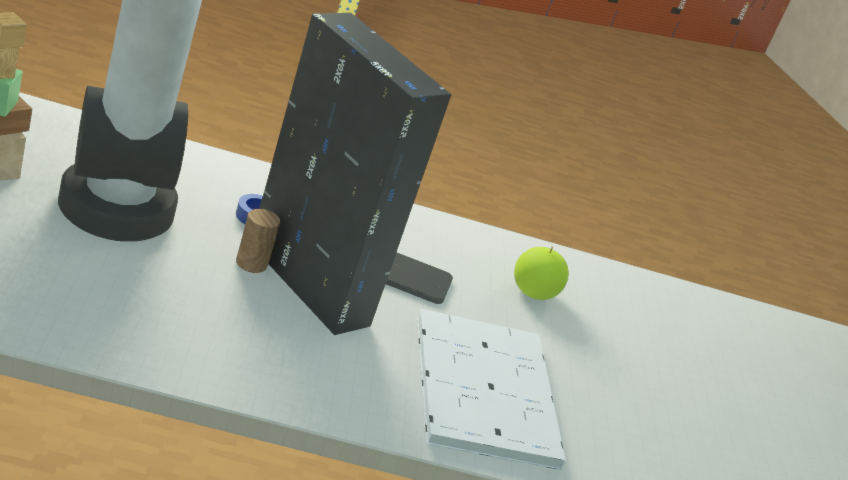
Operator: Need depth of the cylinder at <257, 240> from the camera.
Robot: 1.46 metres
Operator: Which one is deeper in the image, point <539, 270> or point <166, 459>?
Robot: Point <166, 459>
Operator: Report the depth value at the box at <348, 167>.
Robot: 1.36 metres
